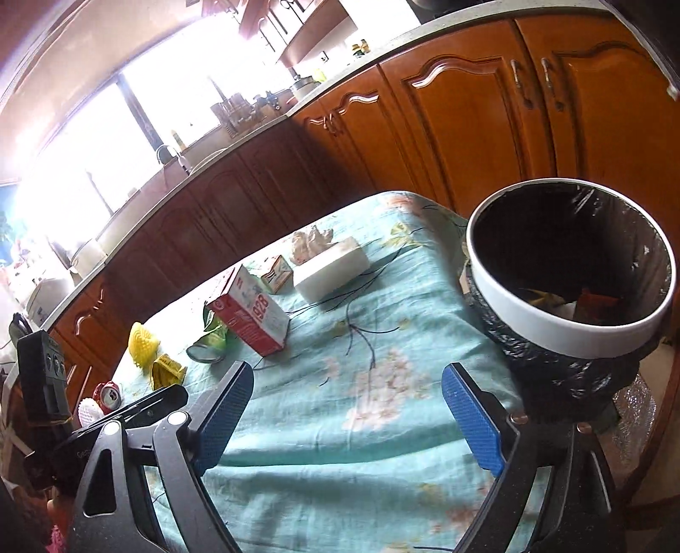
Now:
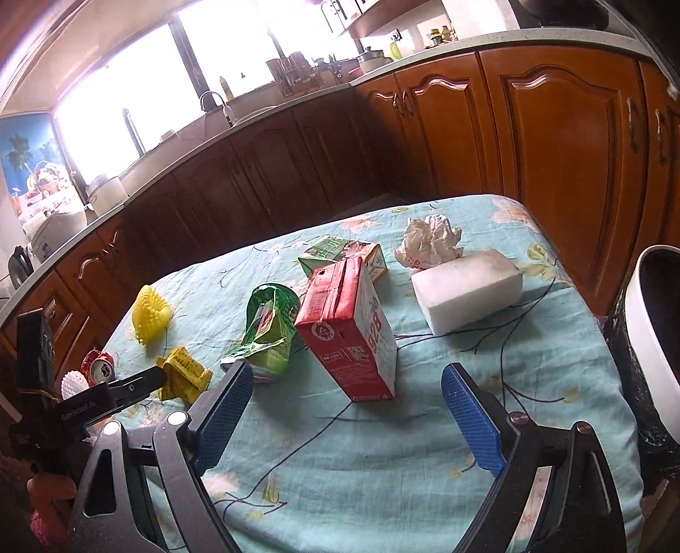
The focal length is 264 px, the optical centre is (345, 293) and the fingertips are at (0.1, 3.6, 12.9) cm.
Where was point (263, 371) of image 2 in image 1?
[209, 348]
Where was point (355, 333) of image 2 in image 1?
[235, 303]
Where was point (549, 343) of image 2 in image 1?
[385, 290]
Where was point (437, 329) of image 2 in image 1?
[309, 300]
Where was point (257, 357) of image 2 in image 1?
[203, 338]
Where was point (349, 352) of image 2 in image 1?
[239, 316]
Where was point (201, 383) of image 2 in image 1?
[180, 375]
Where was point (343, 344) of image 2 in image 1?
[232, 310]
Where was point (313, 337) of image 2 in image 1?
[216, 310]
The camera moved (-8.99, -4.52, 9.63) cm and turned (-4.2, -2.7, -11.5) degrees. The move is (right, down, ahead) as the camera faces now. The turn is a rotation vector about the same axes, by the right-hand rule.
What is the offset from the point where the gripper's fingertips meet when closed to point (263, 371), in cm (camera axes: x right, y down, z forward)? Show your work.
Match in image 1: (209, 348)
Lens distortion: noticeable, but triangulation still works here
With the camera's turn undone = (209, 348) rotated by (4.2, 2.7, 11.5) degrees = (219, 301)
Disparity in y = 301 − 371 = -70 px
Pixels from centre = 301 − 293 = 8 px
Depth = (focal length × move down − pixels from centre × move ahead) ÷ disparity = (264 × (-4.52) − 8 × 9.63) ÷ (-70) = (-1193.28 − 77.04) ÷ (-70) = -1270.32 ÷ (-70) = 18.1 cm
Right of the camera ≈ -6.0 cm
Down from the camera ≈ 5.7 cm
From the fingertips = (right, down, depth) − fingertips = (-6.0, 5.7, 18.1) − (0.1, 3.6, 12.9) = (-6.1, 2.1, 5.2) cm
If I closed now, would that point be between the fingertips? no
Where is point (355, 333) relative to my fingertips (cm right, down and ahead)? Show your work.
Match in image 1: (235, 303)
Lens distortion: too large to triangulate
Depth by eye ≈ 12.4 cm
Right of the camera = (x − centre x) × depth ÷ focal length = (355 − 345) × 12.4 ÷ 264 = 0.5 cm
Down from the camera = (y − centre y) × depth ÷ focal length = (333 − 293) × 12.4 ÷ 264 = 1.9 cm
From the fingertips = (right, down, depth) − fingertips = (0.5, 1.9, 12.4) − (0.1, 3.6, 12.9) = (0.4, -1.7, -0.5) cm
If I closed now, would that point be between the fingertips? no
